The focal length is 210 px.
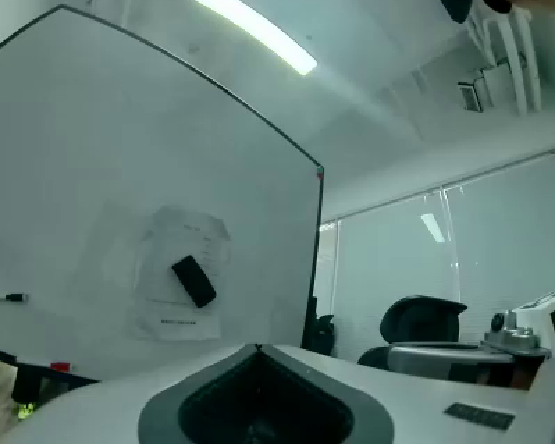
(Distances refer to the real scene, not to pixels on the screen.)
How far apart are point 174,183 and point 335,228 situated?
2.14 m

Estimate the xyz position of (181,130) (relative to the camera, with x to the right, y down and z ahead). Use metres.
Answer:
(-0.265, -0.267, 0.541)

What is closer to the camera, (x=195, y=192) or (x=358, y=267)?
(x=195, y=192)

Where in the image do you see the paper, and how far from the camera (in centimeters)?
[175, 283], 42.9 centimeters

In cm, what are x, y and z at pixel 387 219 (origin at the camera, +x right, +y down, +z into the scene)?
(109.2, -4.2, 199.9)

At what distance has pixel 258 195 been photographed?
0.67 meters

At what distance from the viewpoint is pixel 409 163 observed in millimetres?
1973

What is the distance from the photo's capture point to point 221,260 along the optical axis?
525 mm

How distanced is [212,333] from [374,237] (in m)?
1.96

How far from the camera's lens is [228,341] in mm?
475

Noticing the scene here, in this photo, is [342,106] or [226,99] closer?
[226,99]

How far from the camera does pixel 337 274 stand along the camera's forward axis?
2.21 metres

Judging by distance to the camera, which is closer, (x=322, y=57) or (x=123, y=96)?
(x=123, y=96)

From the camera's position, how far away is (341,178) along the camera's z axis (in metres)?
2.52

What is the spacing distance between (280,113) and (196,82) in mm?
2205

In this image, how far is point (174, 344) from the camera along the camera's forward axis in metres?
0.39

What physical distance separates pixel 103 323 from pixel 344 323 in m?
2.15

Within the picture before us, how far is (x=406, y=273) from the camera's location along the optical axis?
1.72 metres
